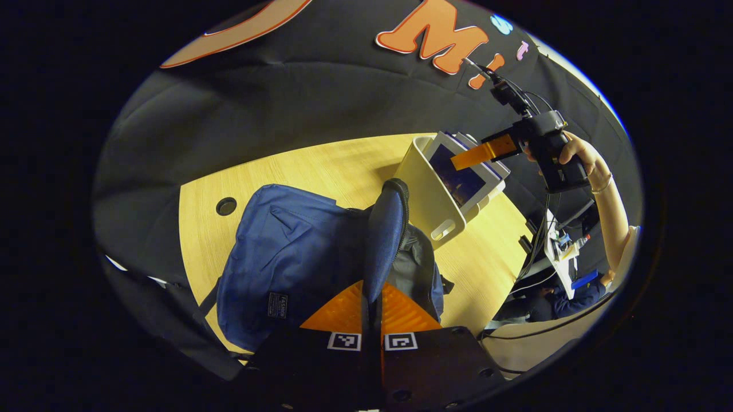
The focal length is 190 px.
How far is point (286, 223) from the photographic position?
28.2 centimetres

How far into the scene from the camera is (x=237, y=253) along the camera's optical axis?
0.703 ft

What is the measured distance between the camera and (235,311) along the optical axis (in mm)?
164

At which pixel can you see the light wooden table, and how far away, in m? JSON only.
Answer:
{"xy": [320, 166], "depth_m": 0.520}

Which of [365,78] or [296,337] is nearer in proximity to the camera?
[296,337]

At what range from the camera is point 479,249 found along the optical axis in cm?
47.5

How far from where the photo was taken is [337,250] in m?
0.297

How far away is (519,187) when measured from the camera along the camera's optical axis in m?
1.077

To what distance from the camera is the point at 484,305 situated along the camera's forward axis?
1.183ft

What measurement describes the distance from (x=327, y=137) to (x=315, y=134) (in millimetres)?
50

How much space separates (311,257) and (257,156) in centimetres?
37.3

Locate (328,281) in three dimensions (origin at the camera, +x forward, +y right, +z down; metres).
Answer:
(0.260, -0.058, 0.127)

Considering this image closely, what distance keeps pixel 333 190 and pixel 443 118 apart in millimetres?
671

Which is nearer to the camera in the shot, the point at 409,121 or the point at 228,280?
the point at 228,280

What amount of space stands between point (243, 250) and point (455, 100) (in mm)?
902

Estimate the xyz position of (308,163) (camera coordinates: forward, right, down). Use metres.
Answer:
(0.513, -0.171, -0.154)

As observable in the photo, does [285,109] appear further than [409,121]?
No

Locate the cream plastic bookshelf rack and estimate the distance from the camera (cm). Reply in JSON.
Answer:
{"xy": [426, 201], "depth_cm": 41.3}

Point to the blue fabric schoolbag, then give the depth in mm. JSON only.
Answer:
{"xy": [286, 252], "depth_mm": 256}

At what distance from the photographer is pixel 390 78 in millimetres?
363
